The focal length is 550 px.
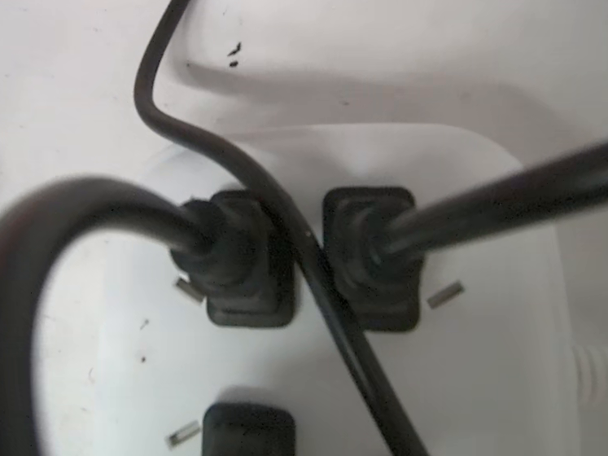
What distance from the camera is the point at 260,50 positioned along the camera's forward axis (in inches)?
5.46

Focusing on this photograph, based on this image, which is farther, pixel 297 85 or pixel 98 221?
pixel 297 85

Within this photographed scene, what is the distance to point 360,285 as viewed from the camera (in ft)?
0.335

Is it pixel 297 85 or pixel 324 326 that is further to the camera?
pixel 297 85

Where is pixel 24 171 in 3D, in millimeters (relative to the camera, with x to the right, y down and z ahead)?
(-78, -15, 142)

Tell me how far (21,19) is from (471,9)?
122 millimetres

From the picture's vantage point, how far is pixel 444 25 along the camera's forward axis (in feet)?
0.441

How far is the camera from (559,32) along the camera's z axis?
13.2 cm

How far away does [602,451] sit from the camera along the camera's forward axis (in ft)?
0.408

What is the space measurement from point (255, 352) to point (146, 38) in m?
0.083

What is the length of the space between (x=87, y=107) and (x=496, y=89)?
103mm

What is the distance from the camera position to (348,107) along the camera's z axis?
0.135 meters

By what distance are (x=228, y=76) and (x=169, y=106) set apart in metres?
0.017

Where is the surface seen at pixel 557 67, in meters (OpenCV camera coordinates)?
(0.056, -0.035, 0.131)

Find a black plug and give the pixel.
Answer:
(247, 443)

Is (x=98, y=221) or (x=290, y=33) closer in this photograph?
(x=98, y=221)

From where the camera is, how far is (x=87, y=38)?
14.4cm

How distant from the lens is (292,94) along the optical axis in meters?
0.137
